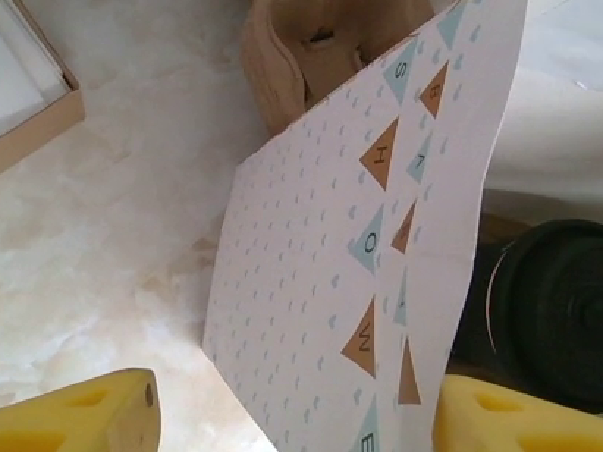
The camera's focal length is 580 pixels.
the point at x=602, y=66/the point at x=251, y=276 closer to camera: The point at x=602, y=66.
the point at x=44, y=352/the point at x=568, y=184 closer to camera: The point at x=568, y=184.
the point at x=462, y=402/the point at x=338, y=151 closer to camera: The point at x=462, y=402.
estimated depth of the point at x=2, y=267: 30.9cm.
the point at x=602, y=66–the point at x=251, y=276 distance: 14.4cm.
